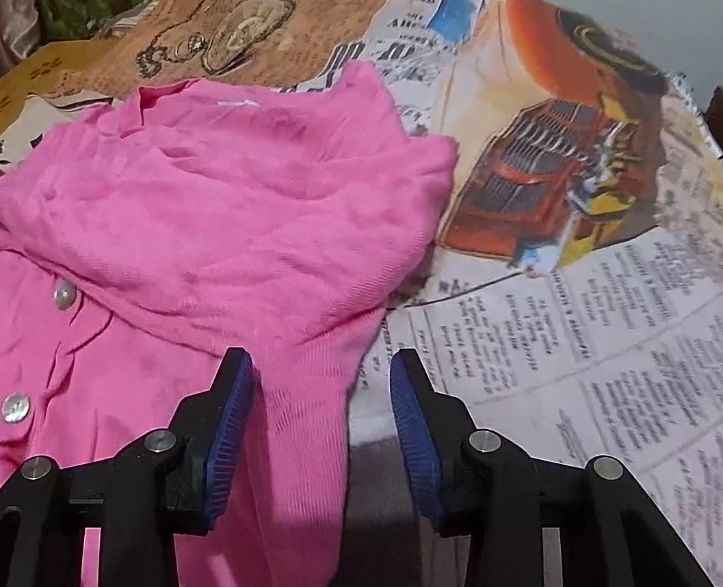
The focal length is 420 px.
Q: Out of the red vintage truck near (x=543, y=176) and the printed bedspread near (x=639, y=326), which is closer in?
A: the printed bedspread
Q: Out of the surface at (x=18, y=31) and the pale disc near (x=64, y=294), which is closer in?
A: the pale disc near (x=64, y=294)
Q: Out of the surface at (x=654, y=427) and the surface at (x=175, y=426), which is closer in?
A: the surface at (x=175, y=426)
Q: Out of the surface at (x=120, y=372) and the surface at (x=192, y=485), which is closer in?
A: the surface at (x=192, y=485)
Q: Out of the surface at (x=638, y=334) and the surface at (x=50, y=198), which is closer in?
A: the surface at (x=638, y=334)
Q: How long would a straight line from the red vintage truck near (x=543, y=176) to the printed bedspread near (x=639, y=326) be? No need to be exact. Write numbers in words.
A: nine centimetres
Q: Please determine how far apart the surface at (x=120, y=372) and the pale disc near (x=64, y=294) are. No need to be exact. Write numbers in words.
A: six centimetres
